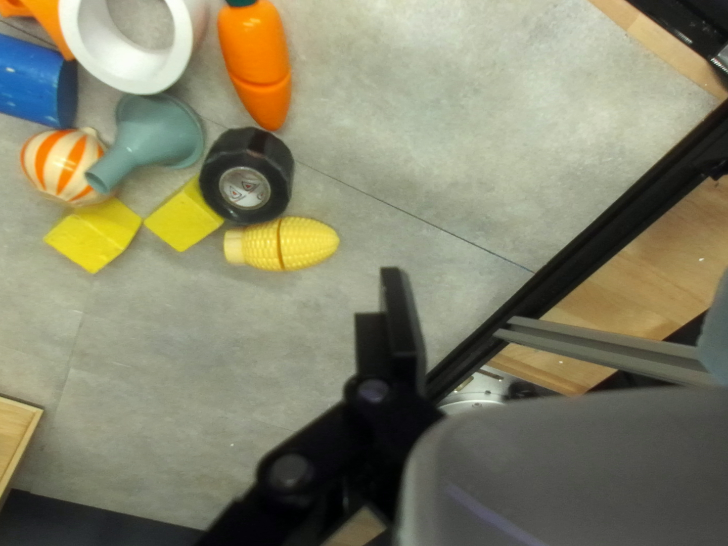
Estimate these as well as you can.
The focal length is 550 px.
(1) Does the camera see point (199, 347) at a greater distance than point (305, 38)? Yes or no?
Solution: yes
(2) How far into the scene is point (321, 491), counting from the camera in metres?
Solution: 0.093
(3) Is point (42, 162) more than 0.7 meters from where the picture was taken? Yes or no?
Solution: no
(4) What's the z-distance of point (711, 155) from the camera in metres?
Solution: 0.324
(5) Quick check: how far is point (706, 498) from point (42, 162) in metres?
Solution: 0.347
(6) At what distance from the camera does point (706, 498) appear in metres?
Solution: 0.066
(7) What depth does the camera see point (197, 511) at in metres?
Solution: 0.755
